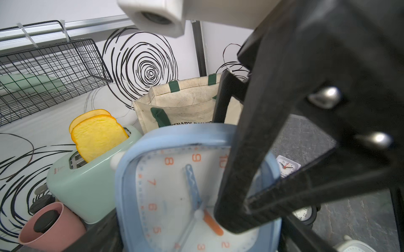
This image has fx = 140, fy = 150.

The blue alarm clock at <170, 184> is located 3.0 cm from the end effector's fingertips.
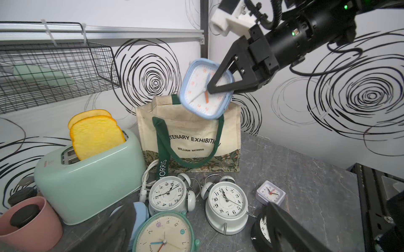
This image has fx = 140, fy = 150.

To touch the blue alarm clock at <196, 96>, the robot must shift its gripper 0.6 cm to the left, 2.5 cm up and 16.9 cm forward.
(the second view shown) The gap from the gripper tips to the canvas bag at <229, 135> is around 34.6 cm.
